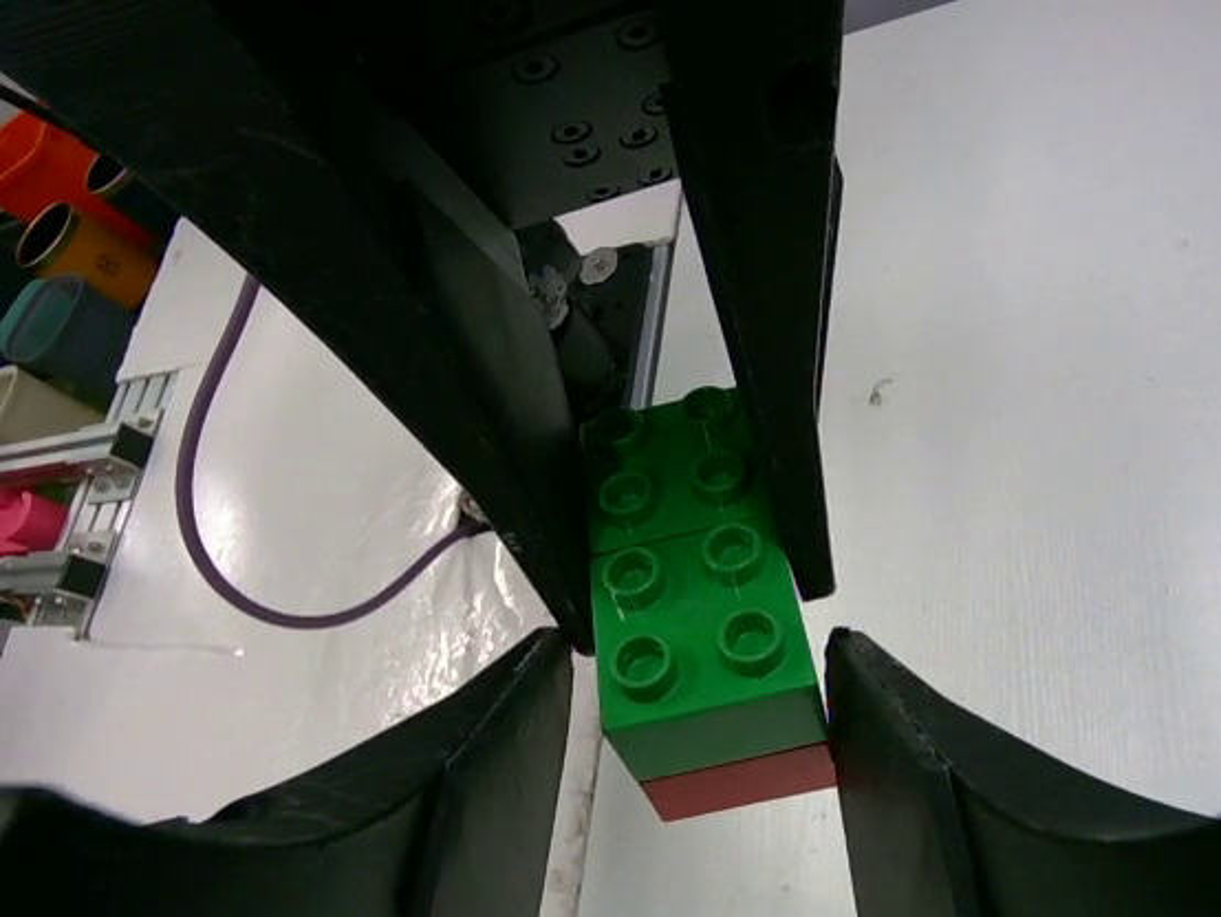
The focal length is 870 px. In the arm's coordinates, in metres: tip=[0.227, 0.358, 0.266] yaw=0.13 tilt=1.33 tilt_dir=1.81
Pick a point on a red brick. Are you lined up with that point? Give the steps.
Red brick: at (746, 779)
Where the gripper would land, going straight down: (697, 647)
Error right in the picture ≈ 0.008 m
Error up in the picture ≈ -0.022 m
Picture right, in the arm's axes = (cos(yaw), sin(yaw)) = (cos(0.13), sin(0.13)) = (0.992, 0.130)
Picture up, in the arm's axes = (-sin(yaw), cos(yaw)) = (-0.130, 0.992)
Move = error right × picture right + error up × picture up = 0.008 × (0.992, 0.130) + (-0.022) × (-0.130, 0.992) = (0.011, -0.021) m
New position = tip + move = (0.227, 0.358) + (0.011, -0.021) = (0.238, 0.337) m
Distance to move = √(0.011² + (-0.021)²) = 0.024 m
Lined up (within 0.02 m)? 0.024 ≥ 0.02, so no
